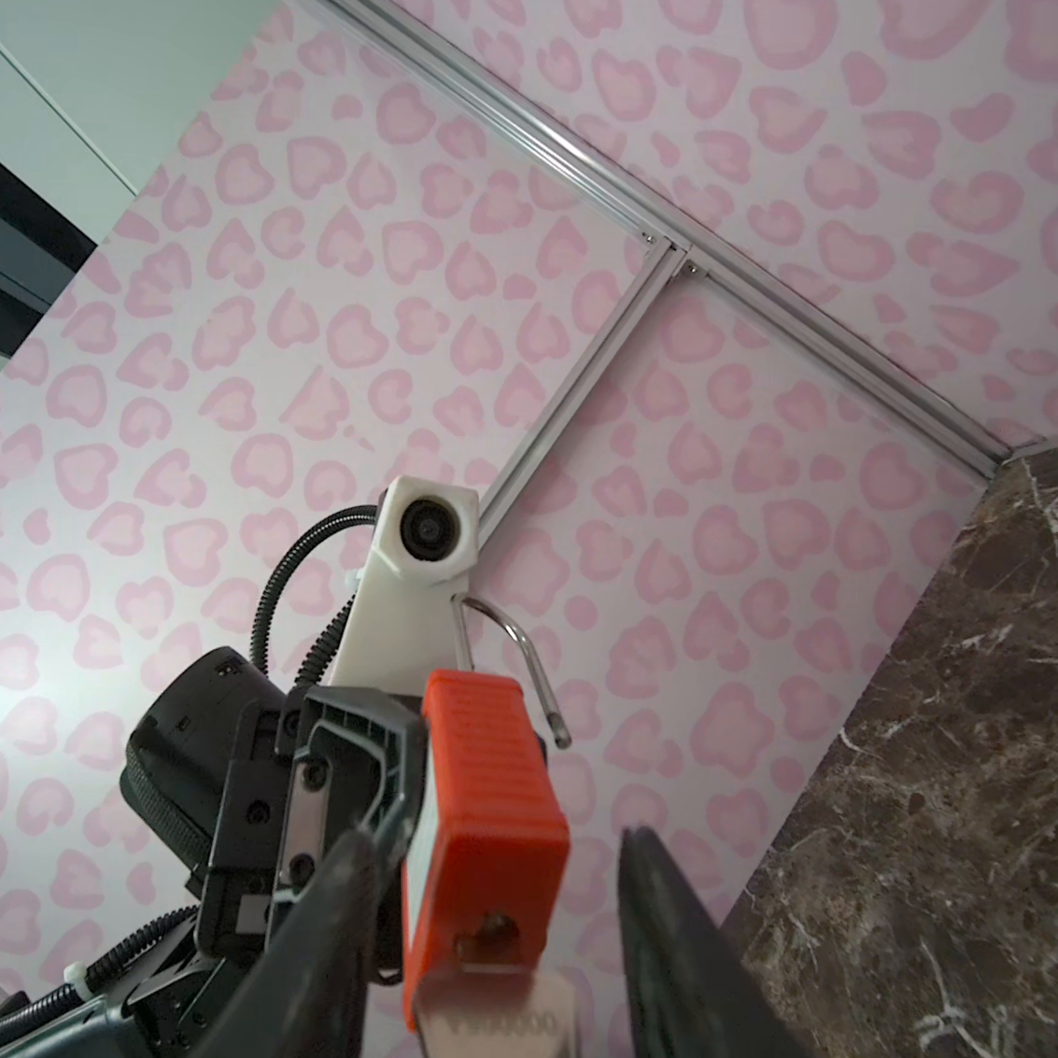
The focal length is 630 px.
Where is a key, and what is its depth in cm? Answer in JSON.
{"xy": [491, 1022], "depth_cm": 9.2}
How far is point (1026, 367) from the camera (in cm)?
56.3
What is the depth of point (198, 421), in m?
0.715
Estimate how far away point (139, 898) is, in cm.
64.8
